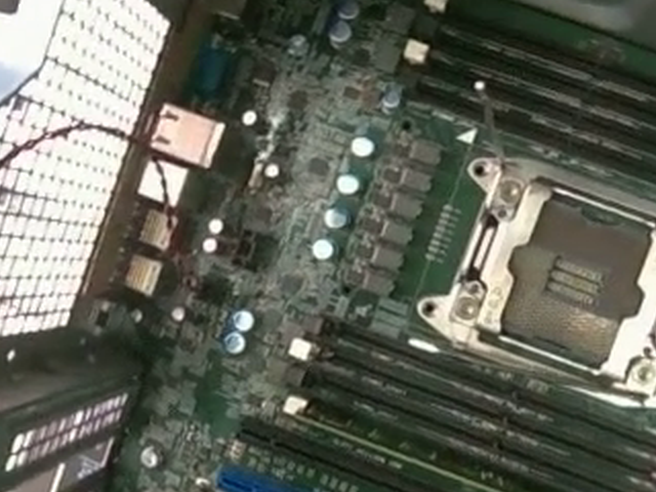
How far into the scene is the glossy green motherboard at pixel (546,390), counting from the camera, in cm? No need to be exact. about 30 centimetres
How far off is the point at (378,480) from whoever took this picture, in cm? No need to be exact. about 30 centimetres
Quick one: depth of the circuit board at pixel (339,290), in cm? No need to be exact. about 31 centimetres
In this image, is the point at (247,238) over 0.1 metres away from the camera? yes
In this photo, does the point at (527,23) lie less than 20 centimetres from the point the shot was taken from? no
